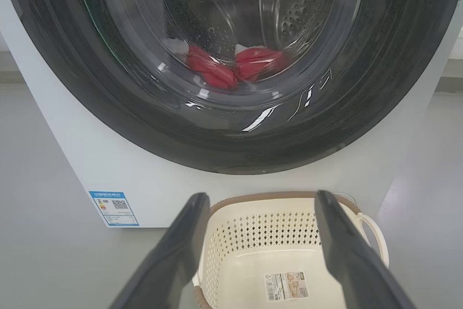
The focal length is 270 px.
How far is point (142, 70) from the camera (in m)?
0.36
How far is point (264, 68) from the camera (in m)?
0.42
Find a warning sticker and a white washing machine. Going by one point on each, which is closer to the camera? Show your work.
Warning sticker: pixel (285, 284), depth ≈ 49.8 cm
White washing machine: pixel (232, 77), depth ≈ 43.1 cm
Depths: 43.1 < 49.8
Closer to the camera: white washing machine
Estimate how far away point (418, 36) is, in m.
0.29
